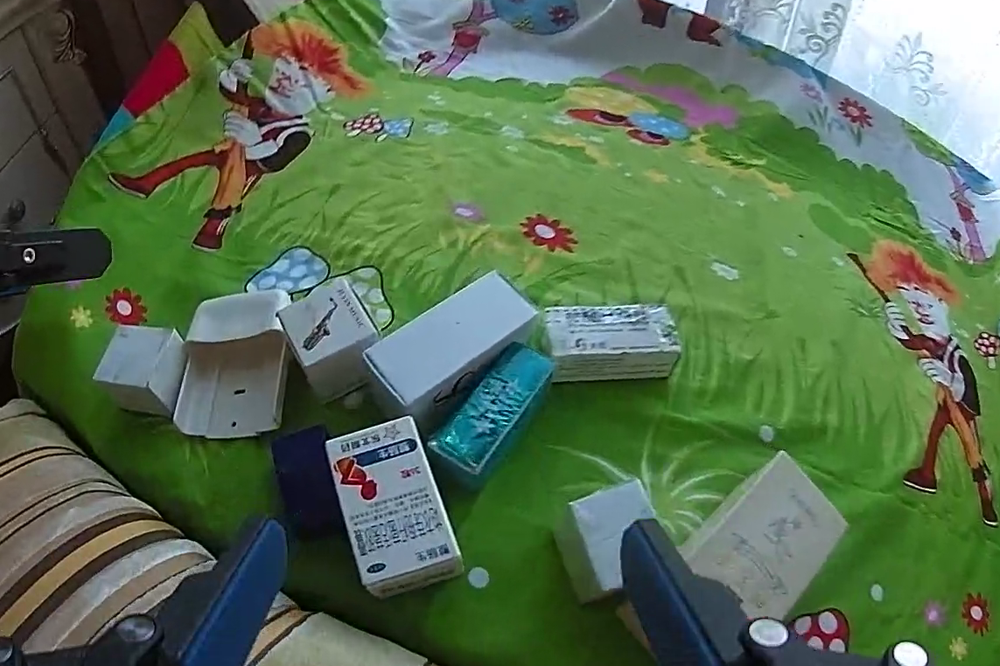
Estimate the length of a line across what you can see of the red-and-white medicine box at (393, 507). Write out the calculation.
Actual span ~ 4.1 cm
Endpoints: (344, 523), (439, 493)
Span in pixels = sqrt((439 - 344)**2 + (523 - 493)**2) = 100 px
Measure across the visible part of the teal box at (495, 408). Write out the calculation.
Actual span ~ 7.5 cm
Endpoints: (445, 473), (540, 353)
Span in pixels = sqrt((540 - 445)**2 + (473 - 353)**2) = 153 px
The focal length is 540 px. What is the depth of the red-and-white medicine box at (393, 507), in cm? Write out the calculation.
Depth = focal length * actual span / span in pixels = 540 * 4.1 / 100 = 22.1 cm
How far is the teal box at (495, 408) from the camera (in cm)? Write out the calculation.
Depth = focal length * actual span / span in pixels = 540 * 7.5 / 153 = 26.5 cm
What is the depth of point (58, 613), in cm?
15.8
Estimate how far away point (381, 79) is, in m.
0.473
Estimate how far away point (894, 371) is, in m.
0.292
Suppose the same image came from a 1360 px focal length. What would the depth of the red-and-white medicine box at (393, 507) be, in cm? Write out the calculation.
Depth = focal length * actual span / span in pixels = 1360 * 4.1 / 100 = 55.8 cm
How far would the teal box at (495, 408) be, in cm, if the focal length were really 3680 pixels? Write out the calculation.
Depth = focal length * actual span / span in pixels = 3680 * 7.5 / 153 = 180.4 cm
